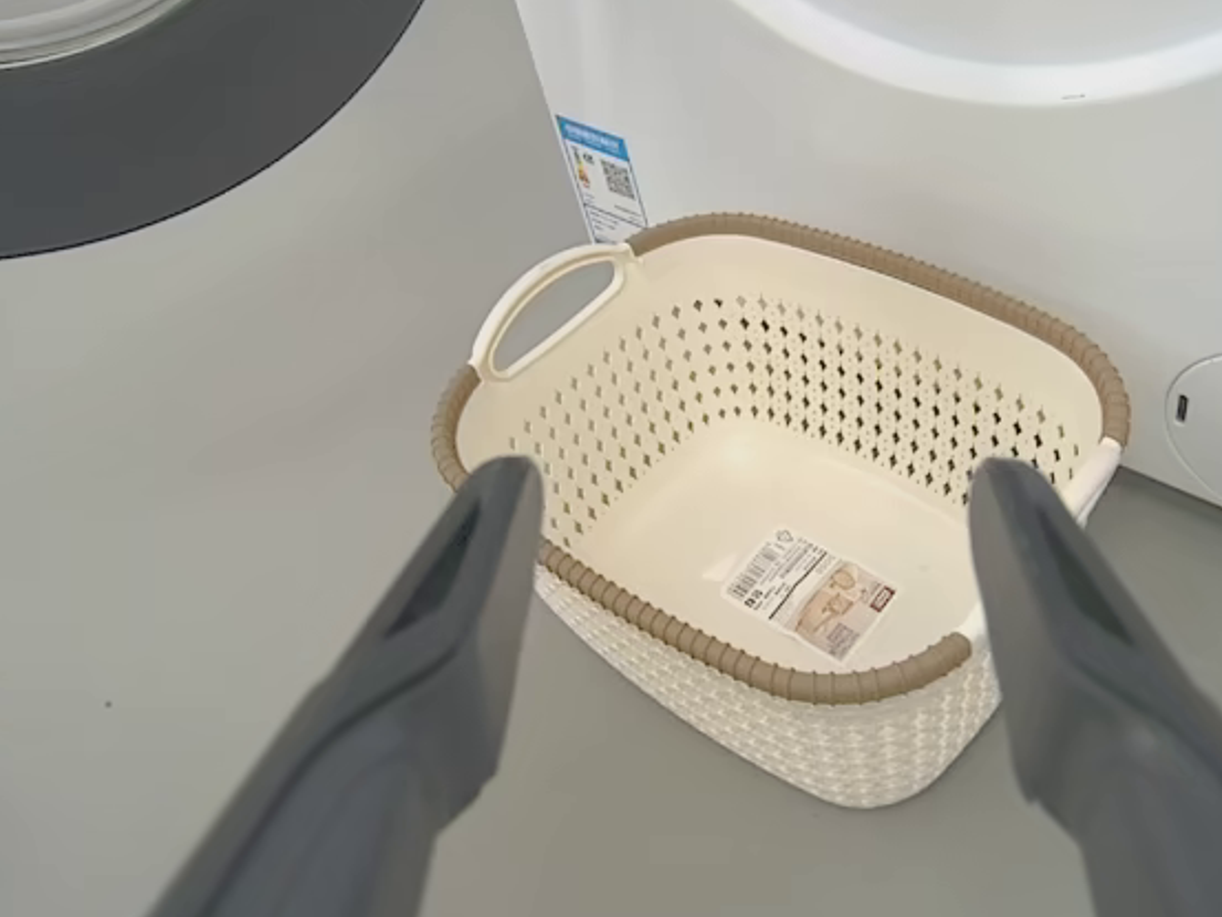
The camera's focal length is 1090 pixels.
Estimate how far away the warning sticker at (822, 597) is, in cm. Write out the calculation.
True span ≈ 7.1 cm
Opposite edges: (752, 557), (873, 627)
Apparent span = √((873 - 752)² + (627 - 557)²) = 140 px
Distance from the camera = focal length × true span / apparent span = 1090 × 7.1 / 140 = 55.3 cm
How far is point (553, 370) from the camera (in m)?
0.54
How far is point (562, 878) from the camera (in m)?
0.46
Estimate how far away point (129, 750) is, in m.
0.54
